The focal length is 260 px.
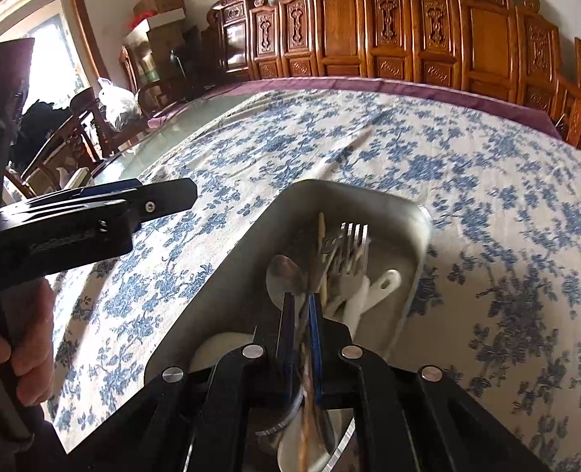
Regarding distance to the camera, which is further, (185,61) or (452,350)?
(185,61)

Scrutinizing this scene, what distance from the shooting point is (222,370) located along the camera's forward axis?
2.72 inches

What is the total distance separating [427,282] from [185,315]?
18.4cm

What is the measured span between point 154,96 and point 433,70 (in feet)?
5.20

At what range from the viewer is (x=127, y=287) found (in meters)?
0.25

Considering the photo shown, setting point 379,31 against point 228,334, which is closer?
point 228,334

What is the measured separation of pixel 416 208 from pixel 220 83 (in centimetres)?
179.8

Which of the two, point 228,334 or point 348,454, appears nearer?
point 348,454

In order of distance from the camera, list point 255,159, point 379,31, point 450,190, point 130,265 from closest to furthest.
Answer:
point 450,190, point 130,265, point 255,159, point 379,31

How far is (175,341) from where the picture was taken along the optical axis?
0.15m

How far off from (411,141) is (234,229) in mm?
282

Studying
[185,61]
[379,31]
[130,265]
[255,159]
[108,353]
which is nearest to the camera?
[108,353]

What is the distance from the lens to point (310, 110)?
0.48m

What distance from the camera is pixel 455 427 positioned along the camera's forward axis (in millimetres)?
42

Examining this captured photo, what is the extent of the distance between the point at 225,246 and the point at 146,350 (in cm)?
13.4

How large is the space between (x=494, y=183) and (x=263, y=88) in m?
1.18

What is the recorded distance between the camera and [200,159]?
1.395 feet

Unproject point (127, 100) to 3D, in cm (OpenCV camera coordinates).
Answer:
(-113.8, -93.6, 132.5)

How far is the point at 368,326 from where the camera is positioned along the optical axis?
17.3 centimetres

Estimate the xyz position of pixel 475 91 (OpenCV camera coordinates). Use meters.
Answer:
(0.773, -0.619, 0.746)

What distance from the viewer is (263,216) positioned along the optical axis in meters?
0.20

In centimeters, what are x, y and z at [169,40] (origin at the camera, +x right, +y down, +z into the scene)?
(-87.8, -138.9, 127.3)

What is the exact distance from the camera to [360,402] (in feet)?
0.19
